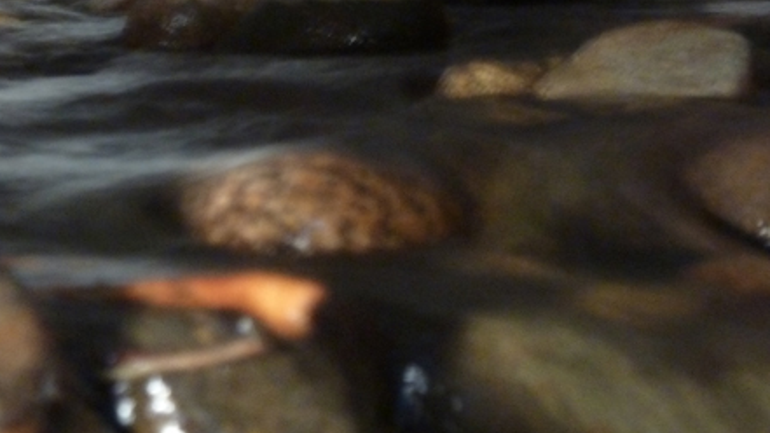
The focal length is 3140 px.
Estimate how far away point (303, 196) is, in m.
0.928
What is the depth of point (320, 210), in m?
0.928
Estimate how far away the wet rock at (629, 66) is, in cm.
157.0
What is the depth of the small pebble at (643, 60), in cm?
157.0
